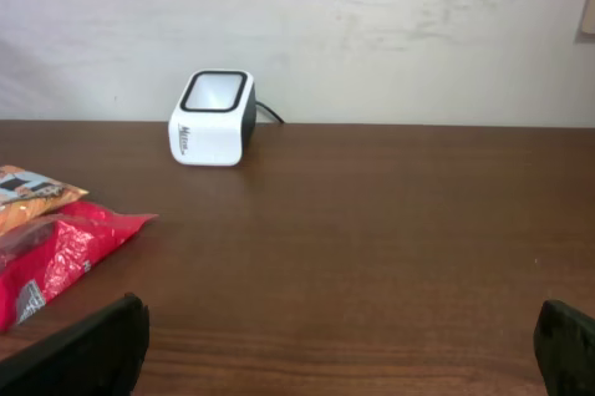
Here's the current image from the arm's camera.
Operator: After a 500mm push forward along its pointing axis, is the end effector still shy of the yellow printed snack bag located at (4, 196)?
Robot: No.
Operator: Sideways distance, fingertips to the yellow printed snack bag, in mm? Number only. Count right as positive.
Robot: -312
